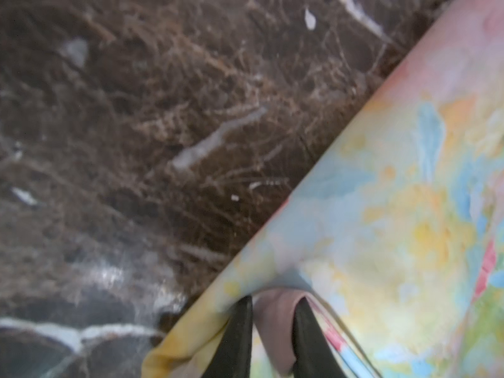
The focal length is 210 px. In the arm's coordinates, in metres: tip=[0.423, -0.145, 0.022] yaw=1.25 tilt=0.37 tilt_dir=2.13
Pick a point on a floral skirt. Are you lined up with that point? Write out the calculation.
Floral skirt: pixel (429, 196)
Where the gripper would land: (271, 307)
Error right in the picture ≈ 0.075 m
Error up in the picture ≈ 0.045 m
Picture right, in the arm's axes = (cos(yaw), sin(yaw)) = (cos(1.25), sin(1.25)) = (0.315, 0.949)
Picture up, in the arm's axes = (-sin(yaw), cos(yaw)) = (-0.949, 0.315)
Move = error right × picture right + error up × picture up = 0.075 × (0.315, 0.949) + 0.045 × (-0.949, 0.315) = (-0.019, 0.085) m
New position = tip + move = (0.423, -0.145) + (-0.019, 0.085) = (0.404, -0.060) m
Length of the move = √((-0.019)² + 0.085²) = 0.087 m
Lined up (within 0.02 m)? 0.087 ≥ 0.02, so no
